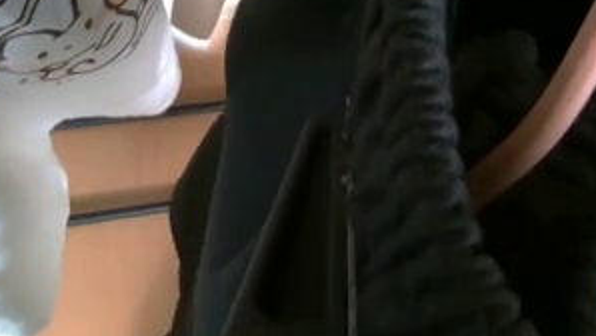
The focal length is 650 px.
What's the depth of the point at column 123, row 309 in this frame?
119.6 cm.
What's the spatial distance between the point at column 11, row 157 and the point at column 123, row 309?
69.7 cm.
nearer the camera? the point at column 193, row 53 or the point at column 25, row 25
The point at column 25, row 25.
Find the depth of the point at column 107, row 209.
118.0 cm.
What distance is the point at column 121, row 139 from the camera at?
120.2 cm.
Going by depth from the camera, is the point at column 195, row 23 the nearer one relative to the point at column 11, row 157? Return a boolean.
False
